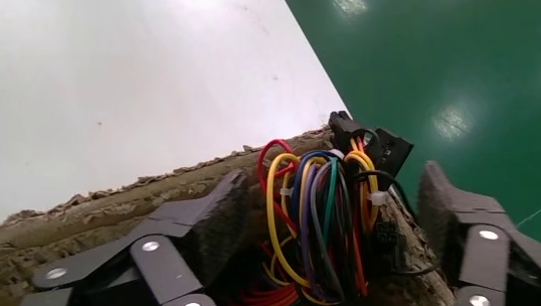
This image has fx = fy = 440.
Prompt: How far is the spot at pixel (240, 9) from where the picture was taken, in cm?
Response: about 67.1 cm

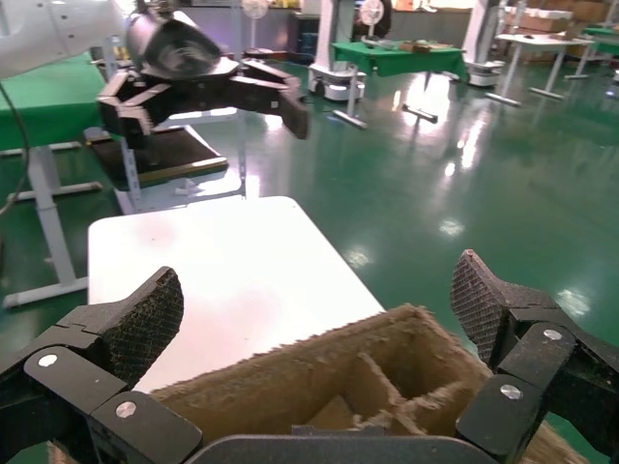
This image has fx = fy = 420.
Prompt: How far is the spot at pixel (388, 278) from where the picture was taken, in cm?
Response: about 210.1 cm

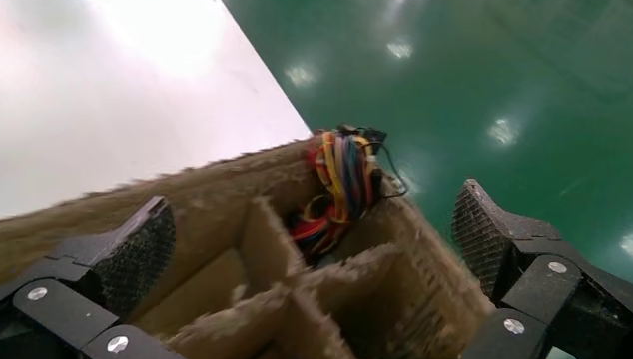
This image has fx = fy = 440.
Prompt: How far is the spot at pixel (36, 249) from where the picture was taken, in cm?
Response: about 25.5 cm

